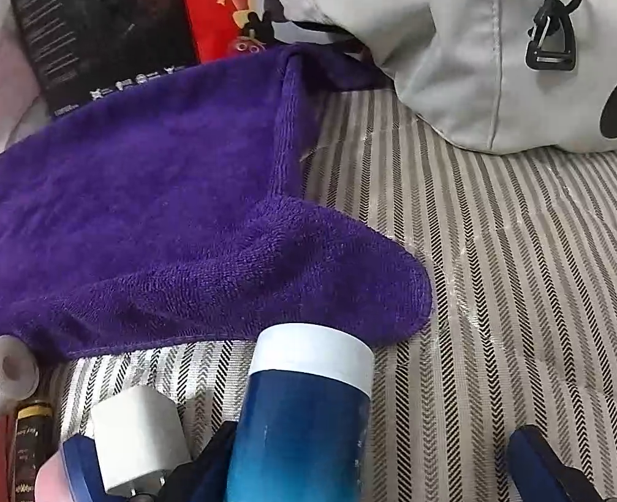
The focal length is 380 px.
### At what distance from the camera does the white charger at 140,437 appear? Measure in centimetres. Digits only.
9.4

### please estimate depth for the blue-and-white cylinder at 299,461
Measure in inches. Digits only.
3.0

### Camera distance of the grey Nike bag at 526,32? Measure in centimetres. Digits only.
13.3

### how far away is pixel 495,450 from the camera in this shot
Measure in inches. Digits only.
3.7

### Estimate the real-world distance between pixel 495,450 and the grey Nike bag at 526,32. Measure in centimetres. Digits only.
17.7

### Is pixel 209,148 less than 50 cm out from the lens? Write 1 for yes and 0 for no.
1

